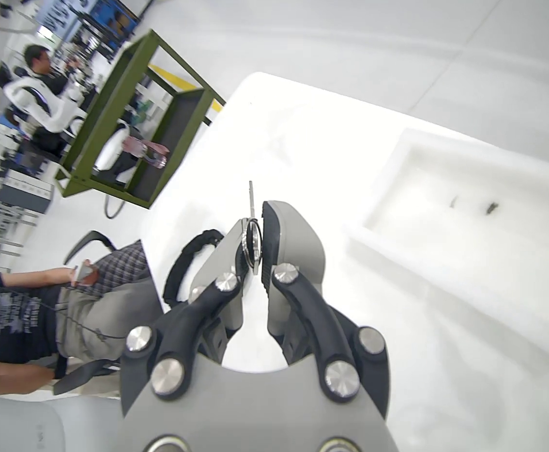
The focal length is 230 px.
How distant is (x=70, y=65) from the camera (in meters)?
3.050

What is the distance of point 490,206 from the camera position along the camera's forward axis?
10.11 inches

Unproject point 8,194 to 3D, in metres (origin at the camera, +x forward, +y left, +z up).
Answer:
(3.255, 4.281, 0.501)

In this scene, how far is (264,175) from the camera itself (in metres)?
0.489

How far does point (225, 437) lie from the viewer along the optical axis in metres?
0.051

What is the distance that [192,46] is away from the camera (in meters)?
2.463

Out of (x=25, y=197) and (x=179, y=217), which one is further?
(x=25, y=197)

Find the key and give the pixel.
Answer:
(250,197)

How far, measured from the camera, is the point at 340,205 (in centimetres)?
37.6

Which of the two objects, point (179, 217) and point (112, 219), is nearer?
point (179, 217)

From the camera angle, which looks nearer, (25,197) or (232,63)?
(232,63)

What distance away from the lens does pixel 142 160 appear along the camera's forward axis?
1205 mm

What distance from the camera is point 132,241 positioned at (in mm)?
1874

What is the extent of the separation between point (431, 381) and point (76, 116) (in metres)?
2.622

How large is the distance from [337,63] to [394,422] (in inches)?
61.56

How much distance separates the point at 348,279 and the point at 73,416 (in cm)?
54.1

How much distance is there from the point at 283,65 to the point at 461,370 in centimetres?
180.0

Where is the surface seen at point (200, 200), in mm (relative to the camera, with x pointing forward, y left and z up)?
(585, 194, 67)
